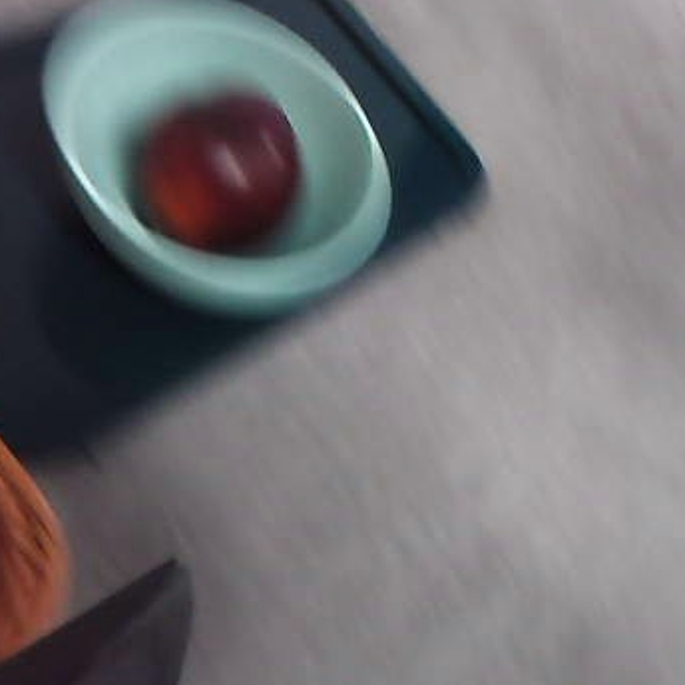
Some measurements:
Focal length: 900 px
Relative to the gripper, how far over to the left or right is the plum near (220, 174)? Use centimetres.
Left by 9.4 centimetres.

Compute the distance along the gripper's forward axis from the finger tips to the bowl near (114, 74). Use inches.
10.3 inches.

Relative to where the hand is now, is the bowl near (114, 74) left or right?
Left.

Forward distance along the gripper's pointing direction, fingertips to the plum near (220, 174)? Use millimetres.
241 millimetres.

